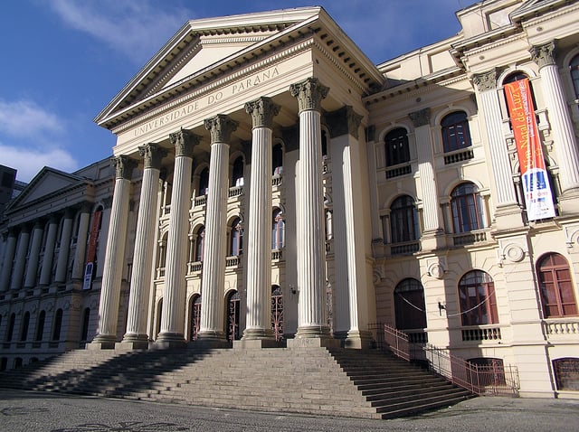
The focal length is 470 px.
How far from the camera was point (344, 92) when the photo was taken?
74.6ft

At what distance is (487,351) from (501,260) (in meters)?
3.70

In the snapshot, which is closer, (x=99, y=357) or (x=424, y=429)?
(x=424, y=429)

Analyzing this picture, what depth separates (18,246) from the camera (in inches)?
1646

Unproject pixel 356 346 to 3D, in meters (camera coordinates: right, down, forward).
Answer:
(2.68, 5.20, 18.84)

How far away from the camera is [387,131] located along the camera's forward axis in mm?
24094

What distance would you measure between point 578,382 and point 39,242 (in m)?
39.5

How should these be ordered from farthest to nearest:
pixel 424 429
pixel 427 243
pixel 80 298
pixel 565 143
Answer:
pixel 80 298 > pixel 427 243 > pixel 565 143 > pixel 424 429

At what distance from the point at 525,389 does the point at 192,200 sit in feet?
65.1

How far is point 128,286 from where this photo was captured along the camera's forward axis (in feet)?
102

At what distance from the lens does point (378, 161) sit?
78.2 feet

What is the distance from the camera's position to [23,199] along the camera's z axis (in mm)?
43156

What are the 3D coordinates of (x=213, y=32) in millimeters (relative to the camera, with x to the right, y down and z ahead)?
(-4039, -9680, 25047)

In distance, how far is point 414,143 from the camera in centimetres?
2292

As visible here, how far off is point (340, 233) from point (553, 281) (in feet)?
27.4

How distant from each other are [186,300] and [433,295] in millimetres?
13500

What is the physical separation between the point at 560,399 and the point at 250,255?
1223 cm

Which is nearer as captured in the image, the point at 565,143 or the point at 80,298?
the point at 565,143

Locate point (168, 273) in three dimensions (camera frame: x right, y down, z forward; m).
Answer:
(-5.81, 2.76, 22.81)

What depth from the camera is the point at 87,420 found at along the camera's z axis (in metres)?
10.7

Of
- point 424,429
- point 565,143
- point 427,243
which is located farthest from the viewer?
point 427,243

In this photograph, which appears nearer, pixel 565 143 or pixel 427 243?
pixel 565 143

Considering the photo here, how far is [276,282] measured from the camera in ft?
77.0
